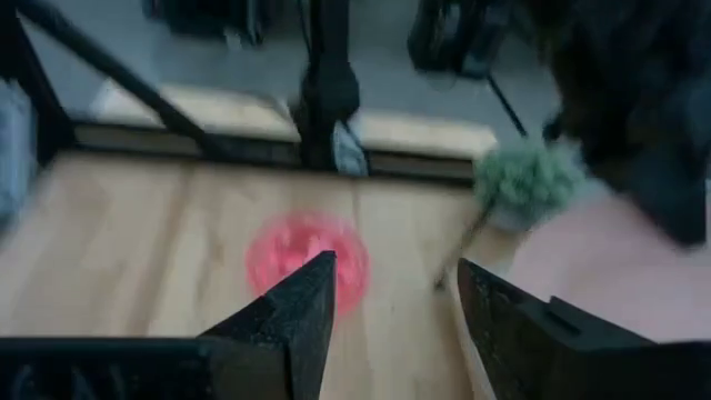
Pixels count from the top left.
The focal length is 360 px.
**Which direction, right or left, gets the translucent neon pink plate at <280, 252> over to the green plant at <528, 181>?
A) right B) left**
A

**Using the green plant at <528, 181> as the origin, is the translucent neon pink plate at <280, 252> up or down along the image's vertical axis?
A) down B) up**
A

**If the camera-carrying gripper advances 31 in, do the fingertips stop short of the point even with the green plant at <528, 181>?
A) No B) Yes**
A

